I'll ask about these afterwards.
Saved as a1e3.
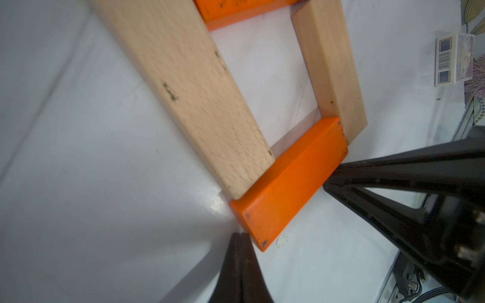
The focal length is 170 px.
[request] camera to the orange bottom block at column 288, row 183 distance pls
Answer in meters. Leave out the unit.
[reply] 0.095
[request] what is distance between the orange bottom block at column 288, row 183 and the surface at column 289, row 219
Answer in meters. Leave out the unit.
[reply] 0.019
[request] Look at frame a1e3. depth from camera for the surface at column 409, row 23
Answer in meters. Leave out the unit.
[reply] 0.183
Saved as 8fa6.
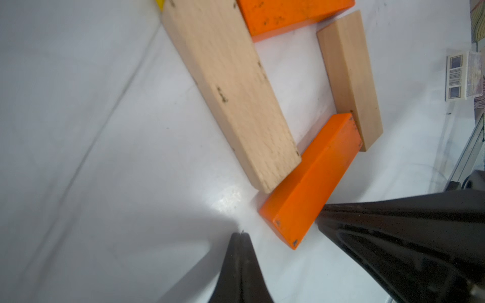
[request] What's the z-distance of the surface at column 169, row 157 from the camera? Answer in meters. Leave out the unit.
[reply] 0.076
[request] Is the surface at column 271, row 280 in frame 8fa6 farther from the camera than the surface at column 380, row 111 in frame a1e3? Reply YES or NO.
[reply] NO
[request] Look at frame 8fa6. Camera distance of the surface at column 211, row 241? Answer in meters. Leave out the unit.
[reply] 0.089
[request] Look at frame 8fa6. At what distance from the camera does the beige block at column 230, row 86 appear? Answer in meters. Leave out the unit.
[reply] 0.072
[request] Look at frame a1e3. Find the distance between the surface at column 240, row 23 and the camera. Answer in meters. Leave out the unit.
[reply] 0.085
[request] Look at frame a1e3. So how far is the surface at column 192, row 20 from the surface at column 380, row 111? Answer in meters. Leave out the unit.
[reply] 0.185
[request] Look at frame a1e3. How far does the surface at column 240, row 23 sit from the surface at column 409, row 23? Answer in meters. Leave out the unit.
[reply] 0.218
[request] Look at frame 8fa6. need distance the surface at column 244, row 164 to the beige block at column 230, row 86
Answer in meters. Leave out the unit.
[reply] 0.037
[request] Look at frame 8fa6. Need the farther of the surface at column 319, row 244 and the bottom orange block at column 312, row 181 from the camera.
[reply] surface at column 319, row 244
